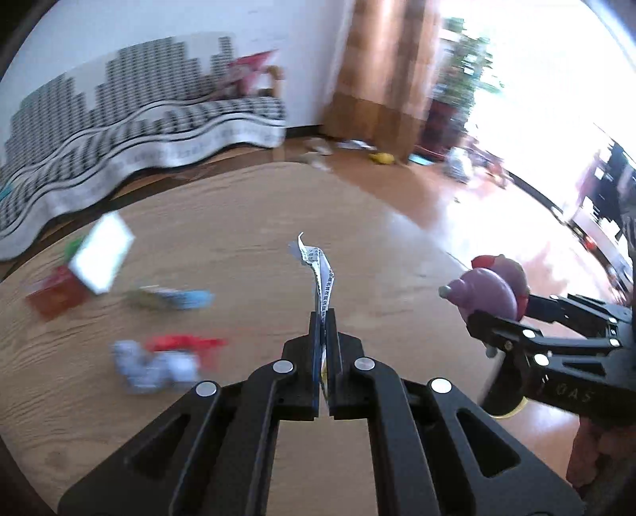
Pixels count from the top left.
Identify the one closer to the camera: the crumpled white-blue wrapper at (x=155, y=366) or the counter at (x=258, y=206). the crumpled white-blue wrapper
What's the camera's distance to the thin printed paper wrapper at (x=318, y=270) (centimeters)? around 14.2 cm
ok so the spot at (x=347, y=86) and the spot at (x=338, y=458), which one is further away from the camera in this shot the spot at (x=347, y=86)
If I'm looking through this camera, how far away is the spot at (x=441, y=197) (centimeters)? around 147.2 cm
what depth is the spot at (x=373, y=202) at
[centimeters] around 40.2 cm
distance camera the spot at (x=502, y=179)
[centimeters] around 199.4 cm
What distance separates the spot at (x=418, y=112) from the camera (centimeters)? around 148.4 cm
